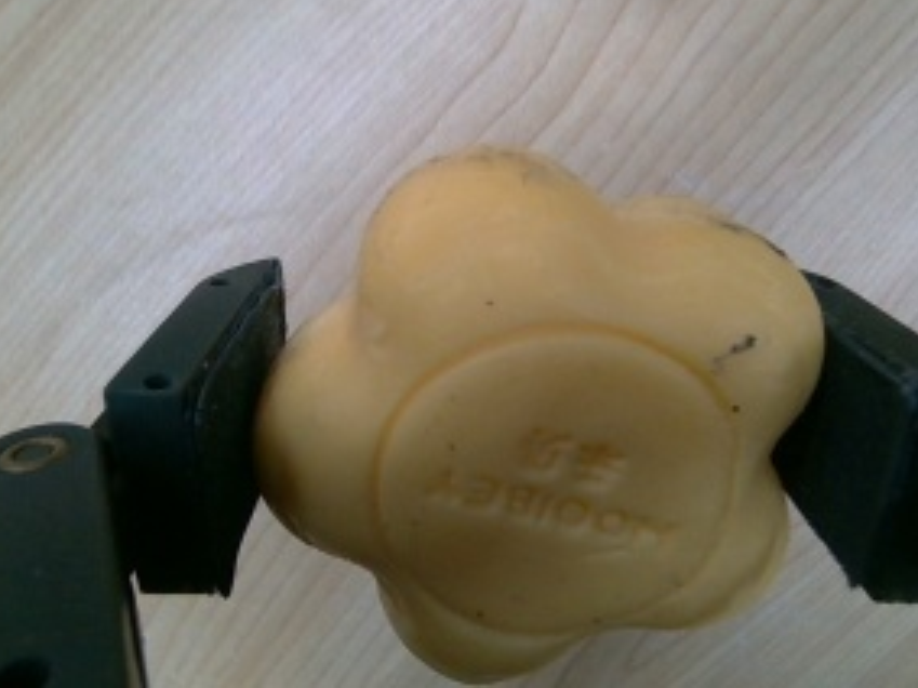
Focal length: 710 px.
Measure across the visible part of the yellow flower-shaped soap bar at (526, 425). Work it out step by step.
Actual span ≈ 5.5 cm
Edge pixels: (283, 355), (781, 499)
Span in the image = √((781 - 283)² + (499 - 355)²) = 518 px
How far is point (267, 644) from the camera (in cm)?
17.9
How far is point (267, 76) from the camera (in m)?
0.156
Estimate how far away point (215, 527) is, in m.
0.070
